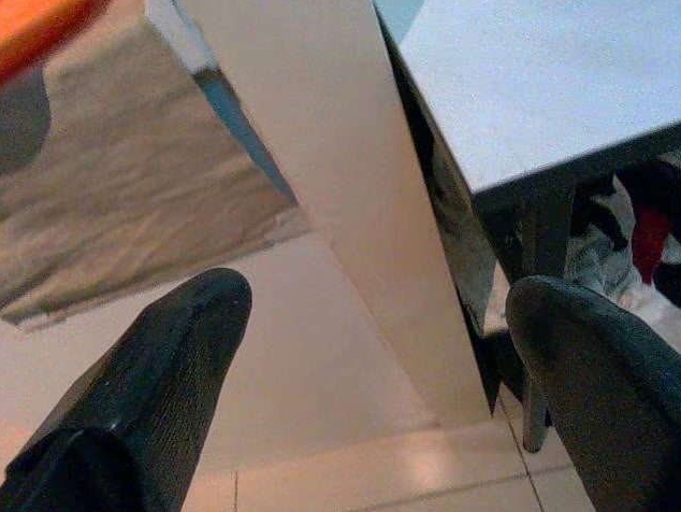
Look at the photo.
Operator: Are the camera and pixel (429,396) separated by more than 340 millimeters? Reply YES or NO.
Robot: YES.
Operator: So how much further back is pixel (394,469) than pixel (397,180), then in millimeters? Digits only.
Robot: 496
Operator: Where along the depth axis is pixel (599,71), counting from the camera in millimeters? Digits only.
Robot: 201
Operator: Straight-line distance, pixel (525,286) to pixel (429,396) in millimeters? Digits only.
Robot: 666
Operator: What's the depth of pixel (525,286) in this frame in millimeters? Digits only.
Robot: 96
Operator: Let me check the distance from pixel (599,71) to pixel (384,104). [millimeters] Digits only.
Robot: 121
